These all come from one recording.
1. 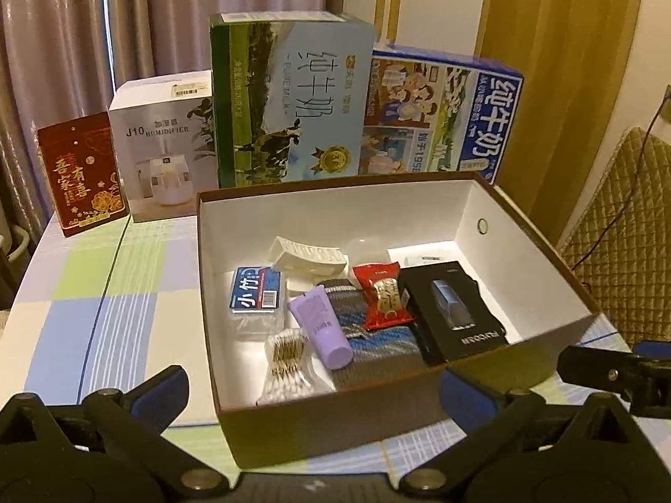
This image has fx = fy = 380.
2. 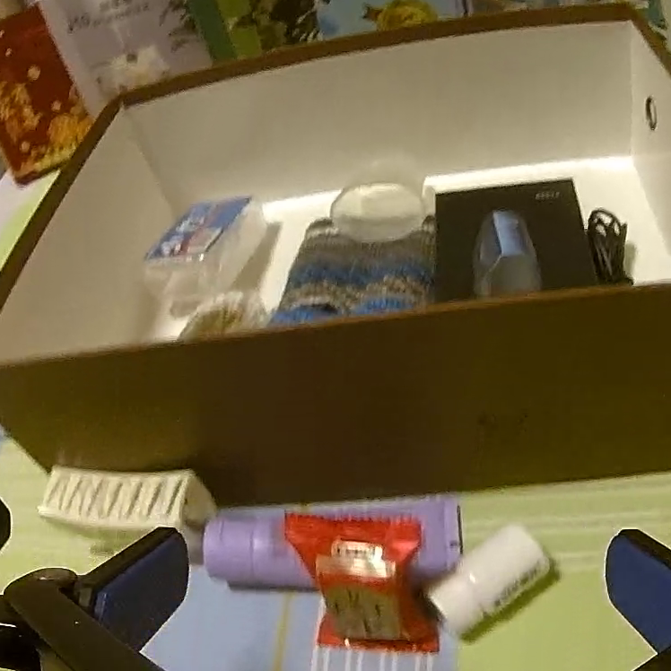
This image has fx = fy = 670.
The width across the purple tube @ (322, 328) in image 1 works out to 32 millimeters.
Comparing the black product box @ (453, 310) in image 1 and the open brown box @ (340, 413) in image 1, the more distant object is the black product box.
